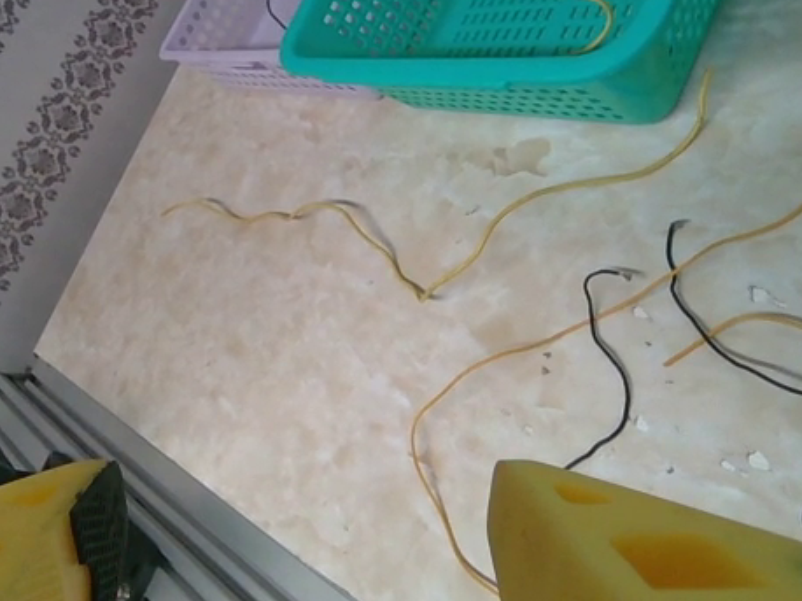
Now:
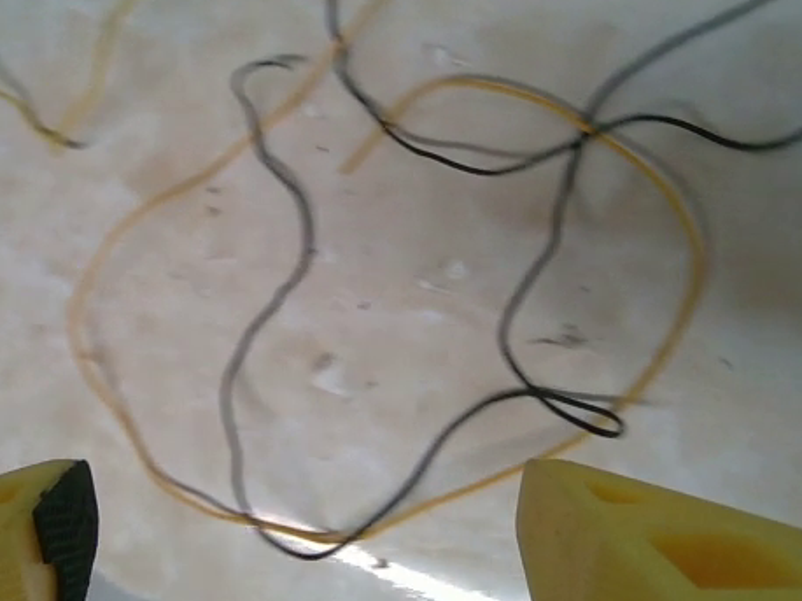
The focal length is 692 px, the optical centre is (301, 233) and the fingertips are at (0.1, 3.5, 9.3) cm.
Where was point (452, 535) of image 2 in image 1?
out of view
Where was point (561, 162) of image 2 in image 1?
out of view
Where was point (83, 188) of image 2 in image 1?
[432, 329]
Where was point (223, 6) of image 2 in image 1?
[575, 221]
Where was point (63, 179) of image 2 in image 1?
[416, 319]
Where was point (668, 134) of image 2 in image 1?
out of view
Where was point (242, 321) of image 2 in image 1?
[559, 459]
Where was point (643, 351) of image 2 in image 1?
out of view
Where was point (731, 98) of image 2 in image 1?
out of view
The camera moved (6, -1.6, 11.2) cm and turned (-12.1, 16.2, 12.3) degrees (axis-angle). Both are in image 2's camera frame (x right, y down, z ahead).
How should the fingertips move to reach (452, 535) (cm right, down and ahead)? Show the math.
In image 1: out of view, so can't triangulate
Depth ≈ 20.8 cm
Right of the camera = (x - centre x) · depth / focal length = (452 - 301) · 20.8 / 692 = 4.5 cm
Down from the camera = (y - centre y) · depth / focal length = (535 - 233) · 20.8 / 692 = 9.1 cm
From the fingertips = (right, down, depth) - fingertips = (4.5, 9.1, 20.8) - (0.1, 3.5, 9.3) = (4.4, 5.6, 11.5) cm
Between the fingers? no
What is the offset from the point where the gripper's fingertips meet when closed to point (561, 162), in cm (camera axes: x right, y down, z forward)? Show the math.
In image 1: out of view, so can't triangulate
Depth ≈ 20.7 cm
Right of the camera = (x - centre x) · depth / focal length = (561 - 301) · 20.7 / 692 = 7.8 cm
Down from the camera = (y - centre y) · depth / focal length = (162 - 233) · 20.7 / 692 = -2.1 cm
From the fingertips = (right, down, depth) - fingertips = (7.8, -2.1, 20.7) - (0.1, 3.5, 9.3) = (7.7, -5.6, 11.4) cm
Between the fingers? no
